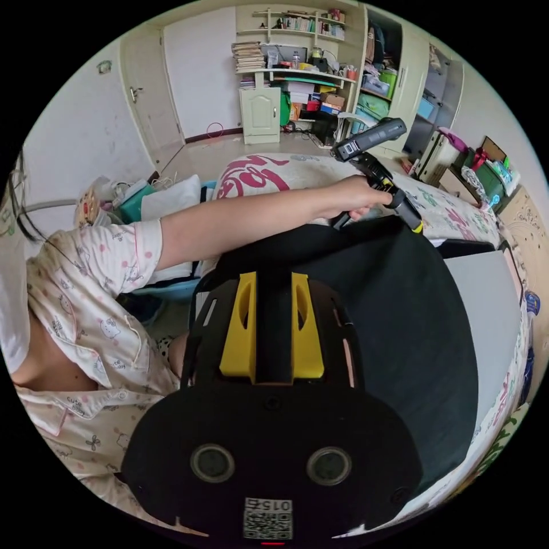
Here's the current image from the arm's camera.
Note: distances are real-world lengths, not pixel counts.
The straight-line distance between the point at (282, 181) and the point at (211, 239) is 28.0 cm.
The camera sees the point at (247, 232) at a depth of 29.0 cm.
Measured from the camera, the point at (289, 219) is 28.1 cm away.
